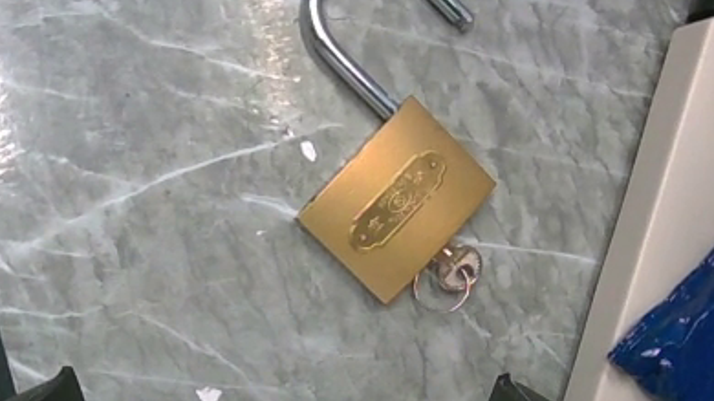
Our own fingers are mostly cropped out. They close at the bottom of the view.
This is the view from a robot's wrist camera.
gripper tip distance to the brass padlock = 15.0 cm
